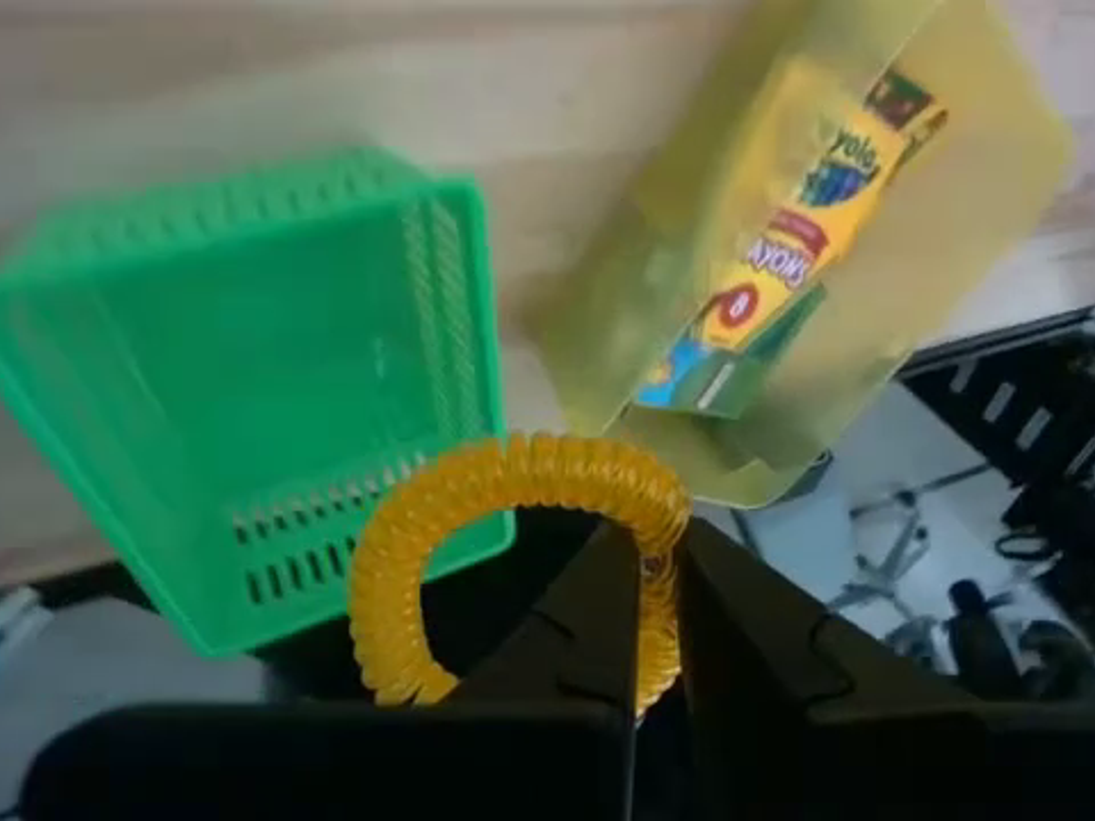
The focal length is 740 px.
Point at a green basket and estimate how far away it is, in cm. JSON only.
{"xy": [245, 411], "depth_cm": 25.9}
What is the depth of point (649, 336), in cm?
24.6
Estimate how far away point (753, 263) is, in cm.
26.9
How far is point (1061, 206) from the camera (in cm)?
40.9
